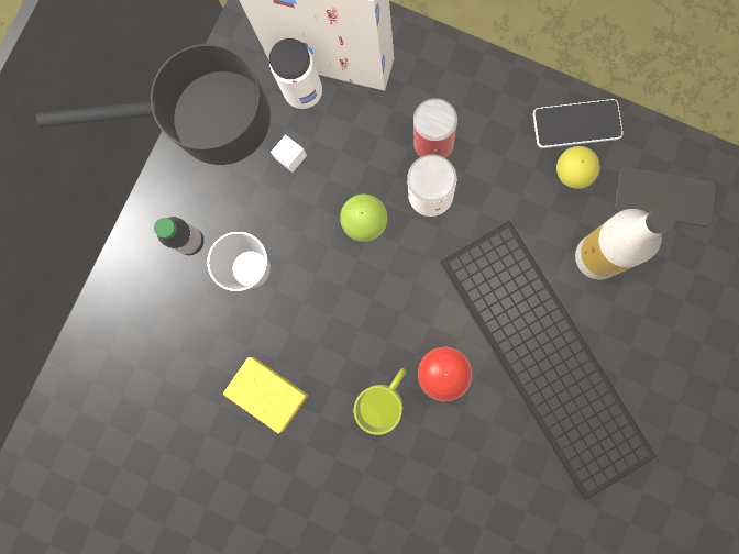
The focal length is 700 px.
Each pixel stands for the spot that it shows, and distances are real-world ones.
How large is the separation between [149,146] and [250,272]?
1.921 ft

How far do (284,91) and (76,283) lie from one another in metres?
0.710

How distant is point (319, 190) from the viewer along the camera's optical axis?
116.9 cm

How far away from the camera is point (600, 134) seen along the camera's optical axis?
1139 mm

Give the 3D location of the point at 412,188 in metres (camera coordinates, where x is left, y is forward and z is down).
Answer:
(-0.065, 1.046, -0.132)

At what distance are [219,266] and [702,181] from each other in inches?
31.00

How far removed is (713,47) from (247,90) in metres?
1.305

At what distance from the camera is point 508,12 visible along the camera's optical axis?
186.3 centimetres

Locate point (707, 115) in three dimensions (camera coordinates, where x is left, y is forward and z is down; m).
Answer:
(-0.882, 1.792, -0.421)

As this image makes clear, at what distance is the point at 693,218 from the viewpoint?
3.649 feet

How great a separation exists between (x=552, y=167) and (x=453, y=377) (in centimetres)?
38.9

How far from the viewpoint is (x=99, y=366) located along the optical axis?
1159mm

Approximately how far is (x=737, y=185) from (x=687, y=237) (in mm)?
122

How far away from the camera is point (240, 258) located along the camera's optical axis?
1160 mm

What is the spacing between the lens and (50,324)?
1.508 m

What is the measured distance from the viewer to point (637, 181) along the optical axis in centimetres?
112.6

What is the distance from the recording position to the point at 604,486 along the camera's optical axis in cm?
106.7

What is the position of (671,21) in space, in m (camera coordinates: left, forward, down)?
(-0.802, 1.829, -0.679)
